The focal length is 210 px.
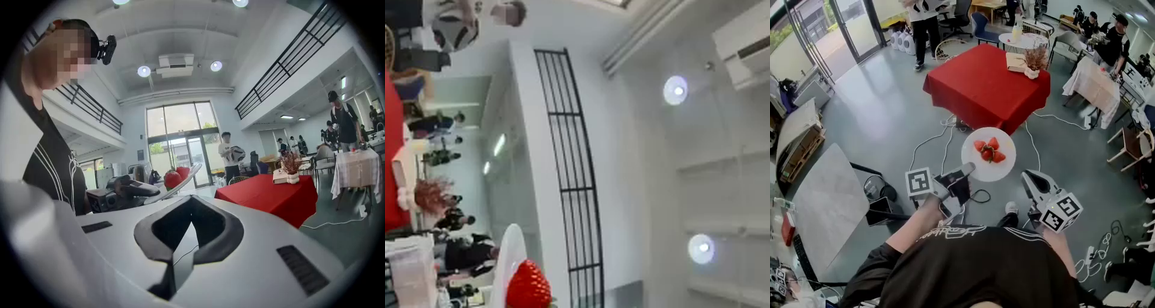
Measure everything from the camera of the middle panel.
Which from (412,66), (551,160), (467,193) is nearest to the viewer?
(412,66)

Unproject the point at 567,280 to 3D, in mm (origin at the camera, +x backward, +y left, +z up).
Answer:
(-3304, 54, -2125)

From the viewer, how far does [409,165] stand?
802 millimetres

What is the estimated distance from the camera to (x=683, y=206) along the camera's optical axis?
493.6 centimetres

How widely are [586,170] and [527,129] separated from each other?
52.57 inches

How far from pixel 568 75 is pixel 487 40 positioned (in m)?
1.695

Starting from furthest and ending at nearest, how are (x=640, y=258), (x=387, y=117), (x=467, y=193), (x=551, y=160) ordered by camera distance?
1. (x=467, y=193)
2. (x=640, y=258)
3. (x=551, y=160)
4. (x=387, y=117)

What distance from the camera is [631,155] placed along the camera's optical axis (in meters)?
4.956

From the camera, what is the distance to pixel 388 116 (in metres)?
0.692

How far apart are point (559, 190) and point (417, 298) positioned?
289.5 centimetres

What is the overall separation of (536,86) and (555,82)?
547mm

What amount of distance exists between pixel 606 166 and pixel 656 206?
1429 millimetres

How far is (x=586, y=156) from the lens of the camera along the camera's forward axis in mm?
4282

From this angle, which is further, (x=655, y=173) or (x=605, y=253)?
(x=655, y=173)

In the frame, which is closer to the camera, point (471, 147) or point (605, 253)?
point (605, 253)

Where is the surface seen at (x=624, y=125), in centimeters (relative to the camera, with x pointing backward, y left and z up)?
(-508.5, -102.2, 61.8)

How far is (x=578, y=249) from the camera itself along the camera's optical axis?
145.73 inches

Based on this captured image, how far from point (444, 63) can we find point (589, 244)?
374.3 cm

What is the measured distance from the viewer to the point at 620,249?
13.913 ft

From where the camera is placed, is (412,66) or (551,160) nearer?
(412,66)

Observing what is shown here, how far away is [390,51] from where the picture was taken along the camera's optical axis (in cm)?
199.9

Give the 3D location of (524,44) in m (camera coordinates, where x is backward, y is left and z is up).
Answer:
(-4.209, 0.877, 2.195)

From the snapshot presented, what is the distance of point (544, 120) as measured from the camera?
3.894 m
